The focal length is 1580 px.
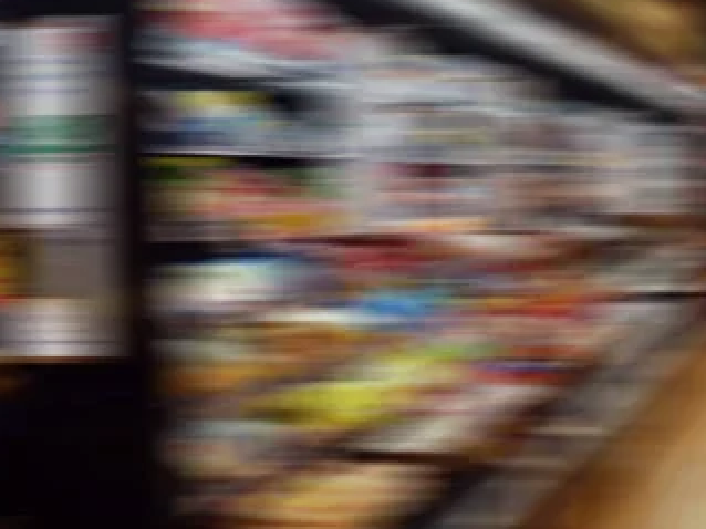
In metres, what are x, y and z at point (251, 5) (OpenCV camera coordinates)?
(-0.18, -0.46, 2.79)

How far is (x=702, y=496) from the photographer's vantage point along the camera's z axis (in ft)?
15.6

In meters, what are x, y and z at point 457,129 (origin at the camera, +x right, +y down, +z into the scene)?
(0.26, -0.34, 4.01)

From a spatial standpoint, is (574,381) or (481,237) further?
(574,381)

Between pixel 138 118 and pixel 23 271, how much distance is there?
10.0 inches

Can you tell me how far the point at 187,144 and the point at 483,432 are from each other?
167 cm

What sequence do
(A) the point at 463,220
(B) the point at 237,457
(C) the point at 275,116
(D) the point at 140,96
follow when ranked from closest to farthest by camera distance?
(D) the point at 140,96 < (B) the point at 237,457 < (C) the point at 275,116 < (A) the point at 463,220

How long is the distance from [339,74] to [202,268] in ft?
3.03

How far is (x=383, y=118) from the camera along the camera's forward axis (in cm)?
345

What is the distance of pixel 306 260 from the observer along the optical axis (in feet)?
10.1

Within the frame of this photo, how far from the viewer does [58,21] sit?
6.72 feet

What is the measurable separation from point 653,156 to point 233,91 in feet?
14.9

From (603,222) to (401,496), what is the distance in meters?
2.80

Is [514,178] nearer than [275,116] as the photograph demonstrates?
No

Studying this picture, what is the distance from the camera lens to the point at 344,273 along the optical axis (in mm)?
3255

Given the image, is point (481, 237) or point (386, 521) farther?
point (481, 237)

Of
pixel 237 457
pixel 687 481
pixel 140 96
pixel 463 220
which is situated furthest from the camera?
pixel 687 481

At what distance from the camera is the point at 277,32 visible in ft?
9.72

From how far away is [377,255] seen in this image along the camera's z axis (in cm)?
344

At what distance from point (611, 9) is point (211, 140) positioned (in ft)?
9.80

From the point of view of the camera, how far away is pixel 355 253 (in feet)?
10.9

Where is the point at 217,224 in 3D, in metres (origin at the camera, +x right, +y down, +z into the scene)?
(-0.22, -0.06, 2.56)

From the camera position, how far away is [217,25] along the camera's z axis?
8.75ft
